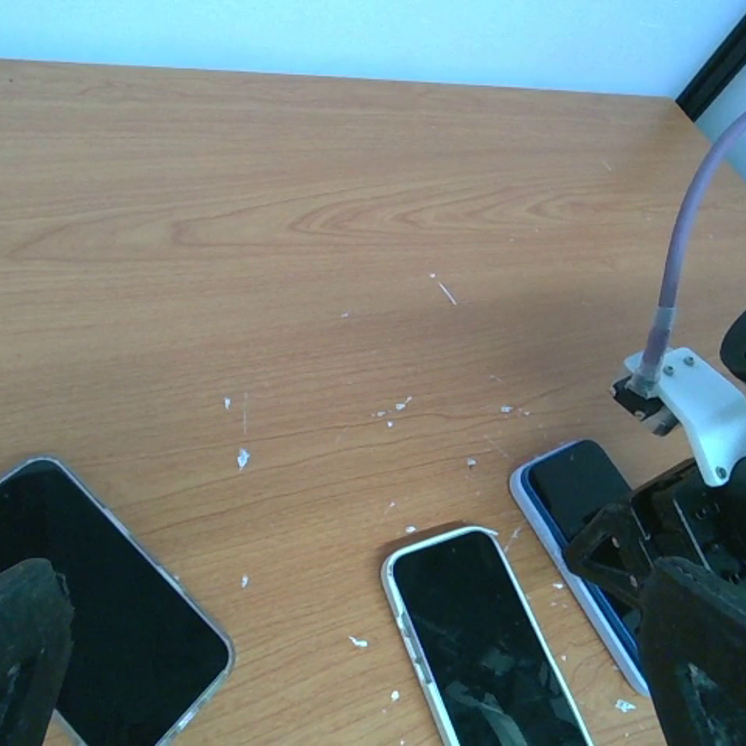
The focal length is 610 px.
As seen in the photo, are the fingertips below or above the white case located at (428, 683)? The fingertips appear above the white case located at (428, 683) in the photo.
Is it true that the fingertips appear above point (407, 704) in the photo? Yes.
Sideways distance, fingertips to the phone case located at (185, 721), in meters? From here, 0.075 meters to the left.
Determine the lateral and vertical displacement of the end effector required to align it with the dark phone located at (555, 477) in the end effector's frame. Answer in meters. The gripper should go 0.134 meters to the right and 0.157 meters down.
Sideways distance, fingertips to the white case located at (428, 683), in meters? From here, 0.040 meters to the right.
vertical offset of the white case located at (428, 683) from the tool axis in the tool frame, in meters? Go 0.203 meters down.
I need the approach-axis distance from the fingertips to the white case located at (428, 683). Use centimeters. 14.5 centimeters forward.
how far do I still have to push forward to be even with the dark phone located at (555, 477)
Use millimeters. 264 millimeters more.
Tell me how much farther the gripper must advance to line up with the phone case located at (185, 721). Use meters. Close to 0.111 meters.
